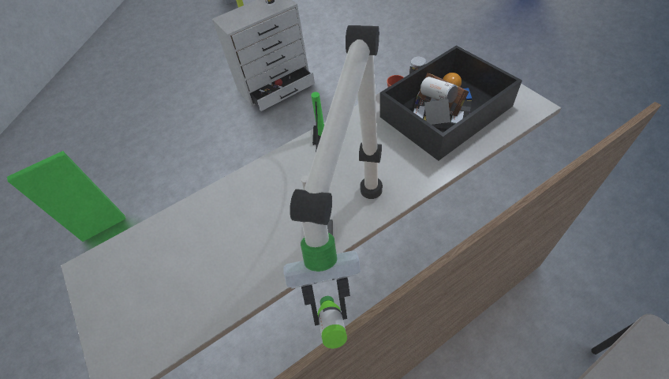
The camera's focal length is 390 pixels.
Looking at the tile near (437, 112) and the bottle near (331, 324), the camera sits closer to the bottle.
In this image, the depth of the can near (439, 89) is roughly 4.5 ft.
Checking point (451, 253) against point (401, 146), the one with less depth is point (451, 253).
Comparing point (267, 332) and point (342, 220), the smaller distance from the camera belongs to point (342, 220).
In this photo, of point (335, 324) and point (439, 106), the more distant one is point (439, 106).
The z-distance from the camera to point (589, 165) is 3.7 ft.
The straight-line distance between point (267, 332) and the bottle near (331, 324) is 4.4 ft.
